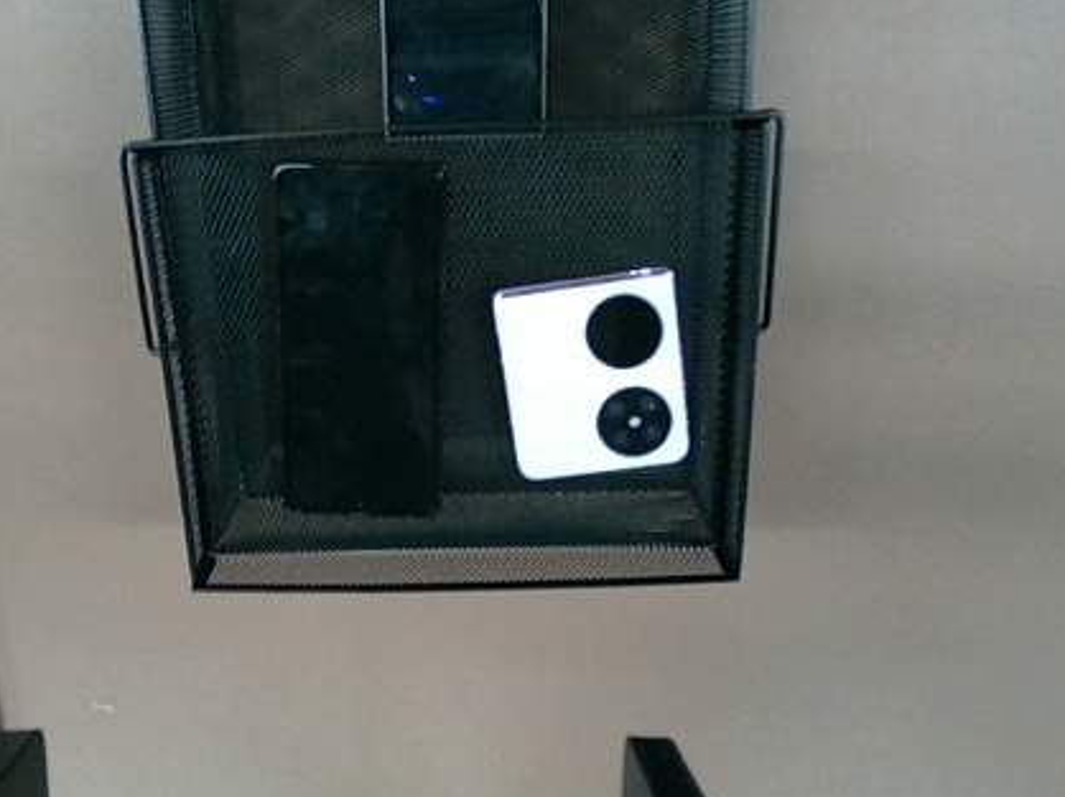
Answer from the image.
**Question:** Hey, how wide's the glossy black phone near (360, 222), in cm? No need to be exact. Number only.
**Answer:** 7

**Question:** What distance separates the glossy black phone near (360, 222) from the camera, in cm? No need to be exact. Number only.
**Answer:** 41

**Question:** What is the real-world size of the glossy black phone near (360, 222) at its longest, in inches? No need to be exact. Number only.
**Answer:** 6

